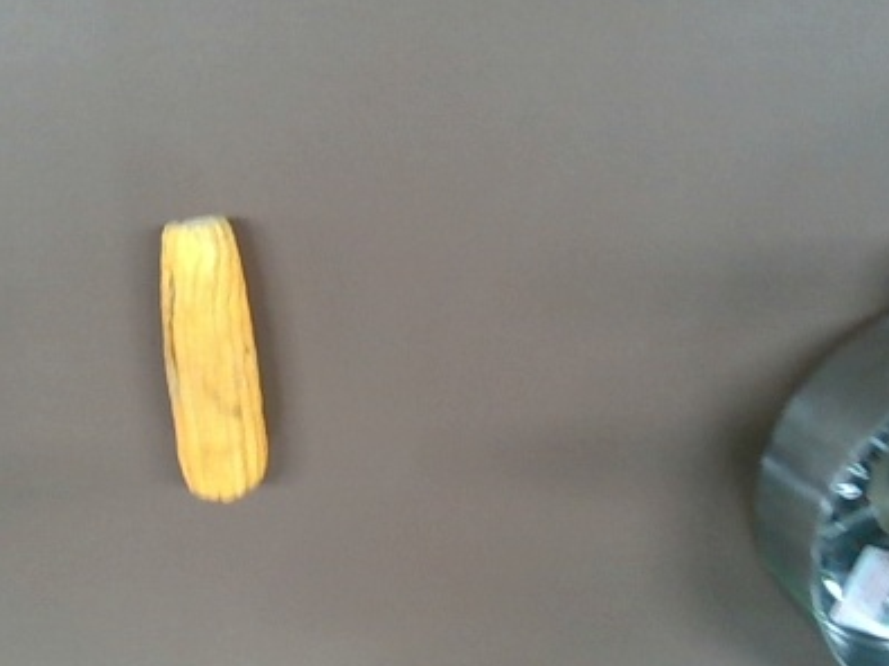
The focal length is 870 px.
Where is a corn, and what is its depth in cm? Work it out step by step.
Location: (210, 358)
Opposite edges: (194, 218), (229, 499)
Apparent size = sqrt((229 - 194)^2 + (499 - 218)^2) = 283 px
True size: about 15.4 cm
Depth = focal length * true size / apparent size = 870 * 15.4 / 283 = 47.3 cm
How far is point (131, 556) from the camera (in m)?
0.555
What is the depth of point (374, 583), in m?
0.552
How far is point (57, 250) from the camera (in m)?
0.489
